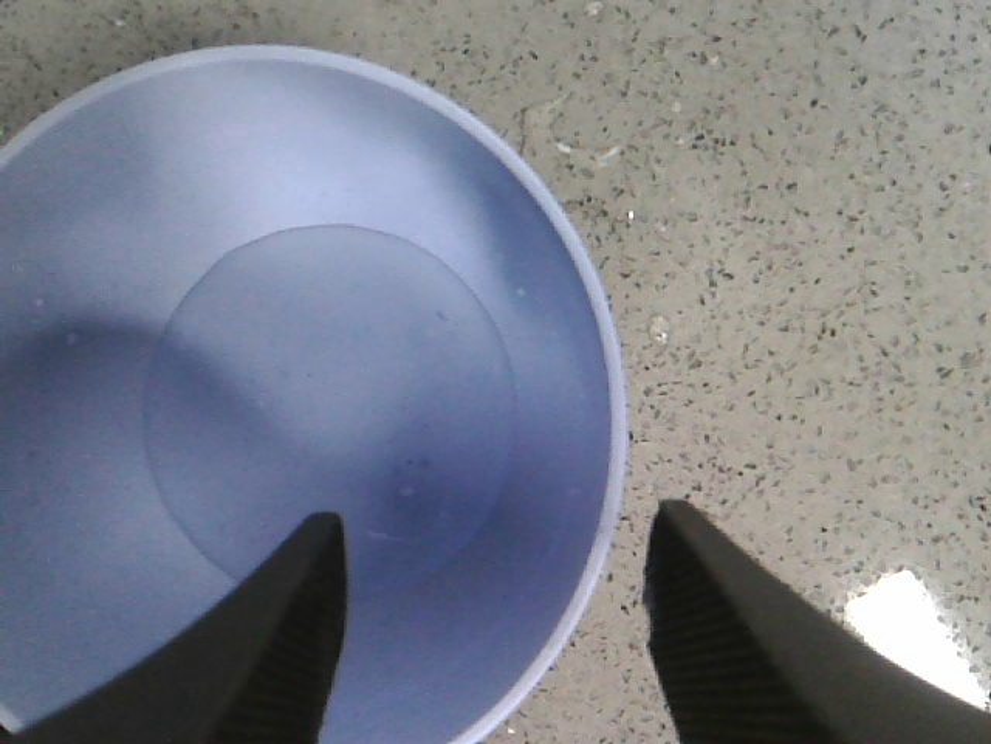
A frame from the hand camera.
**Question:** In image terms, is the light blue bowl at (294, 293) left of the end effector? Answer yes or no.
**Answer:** Yes

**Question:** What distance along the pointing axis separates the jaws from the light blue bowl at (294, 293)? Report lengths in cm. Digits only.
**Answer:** 10.5

